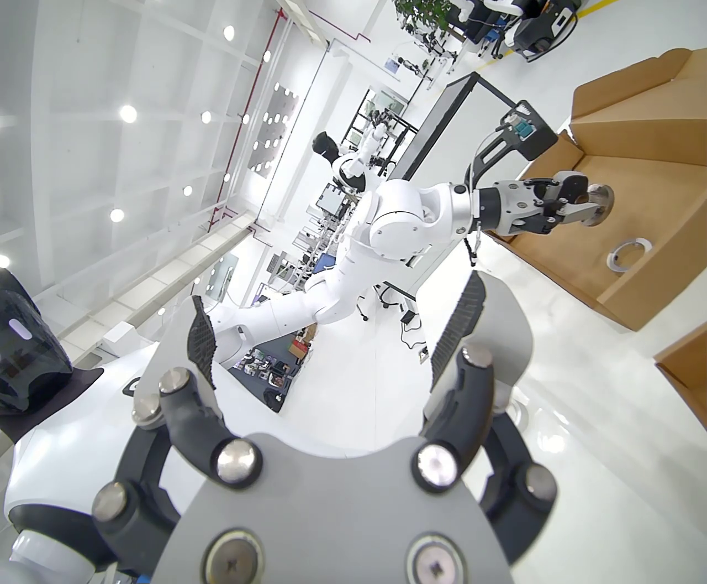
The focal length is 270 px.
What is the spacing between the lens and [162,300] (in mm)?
5277

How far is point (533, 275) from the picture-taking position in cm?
43.7

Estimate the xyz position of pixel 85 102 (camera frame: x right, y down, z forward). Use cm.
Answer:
(-292.6, -210.3, 288.4)

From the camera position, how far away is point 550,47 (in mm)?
2196

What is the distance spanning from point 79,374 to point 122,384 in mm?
136

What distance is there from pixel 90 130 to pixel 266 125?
11.524 ft

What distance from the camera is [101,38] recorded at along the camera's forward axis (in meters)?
2.651

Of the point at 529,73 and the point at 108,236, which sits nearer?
the point at 529,73

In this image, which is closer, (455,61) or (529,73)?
(529,73)

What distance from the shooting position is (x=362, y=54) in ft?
16.501

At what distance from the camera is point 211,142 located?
5.303m

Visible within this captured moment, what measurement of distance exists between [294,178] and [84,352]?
4.936m

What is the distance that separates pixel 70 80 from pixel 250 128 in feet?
11.868

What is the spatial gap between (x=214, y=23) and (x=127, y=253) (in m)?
4.039

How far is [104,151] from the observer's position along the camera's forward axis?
3438mm

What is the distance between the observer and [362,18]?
470.1 centimetres

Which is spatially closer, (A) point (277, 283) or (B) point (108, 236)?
(B) point (108, 236)

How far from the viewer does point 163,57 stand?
11.385ft

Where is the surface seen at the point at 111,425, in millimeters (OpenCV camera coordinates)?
(-267, 168, 303)

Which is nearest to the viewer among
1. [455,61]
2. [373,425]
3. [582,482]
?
[582,482]

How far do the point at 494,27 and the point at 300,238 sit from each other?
4.420 m

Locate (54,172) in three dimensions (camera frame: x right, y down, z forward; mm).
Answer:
(-3360, -1313, 2974)

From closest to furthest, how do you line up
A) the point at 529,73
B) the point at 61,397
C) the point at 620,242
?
the point at 620,242 < the point at 61,397 < the point at 529,73
